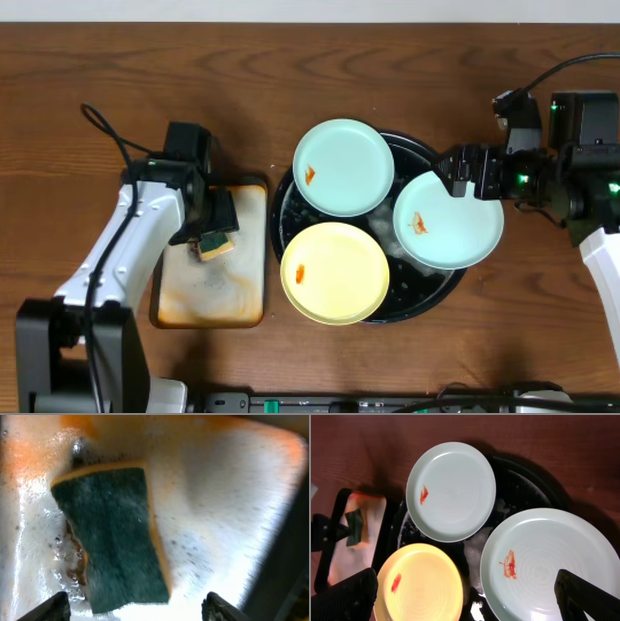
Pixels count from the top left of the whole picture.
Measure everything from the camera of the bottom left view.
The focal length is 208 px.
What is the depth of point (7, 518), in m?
0.130
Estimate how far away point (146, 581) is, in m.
0.126
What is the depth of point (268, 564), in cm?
14.7
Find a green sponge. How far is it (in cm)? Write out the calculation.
Position in the image: (112, 539)
Opposite edges: (96, 464), (125, 605)
Span in pixels = sqrt((125 - 96)^2 + (605 - 464)^2) = 144 px
True span: about 8.7 cm
Distance from the camera = focal length * true span / span in pixels = 208 * 8.7 / 144 = 12.6 cm
